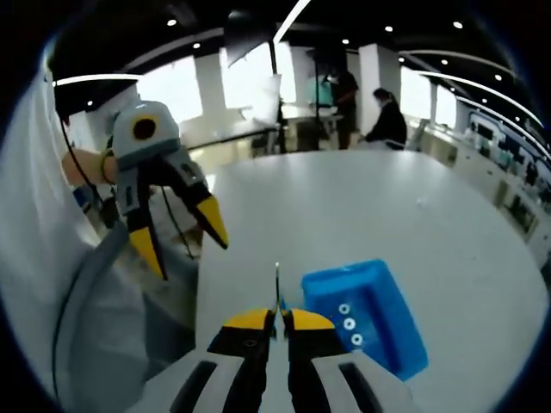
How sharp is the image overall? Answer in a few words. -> Somewhat blurry and soft
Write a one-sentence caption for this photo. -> A gripper with yellow-tipped fingers reaches over a white table beside a blue tray holding small white rings.
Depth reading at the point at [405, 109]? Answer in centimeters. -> Approximately 292.0 cm.
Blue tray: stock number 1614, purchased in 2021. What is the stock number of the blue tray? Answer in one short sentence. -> The blue tray's stock number is 1614.
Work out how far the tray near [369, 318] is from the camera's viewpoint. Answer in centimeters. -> Approximately 20.8 cm.
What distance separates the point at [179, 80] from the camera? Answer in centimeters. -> Approximately 268.8 cm.
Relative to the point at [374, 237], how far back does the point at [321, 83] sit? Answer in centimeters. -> Approximately 106.8 cm.
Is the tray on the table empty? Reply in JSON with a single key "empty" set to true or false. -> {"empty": false}
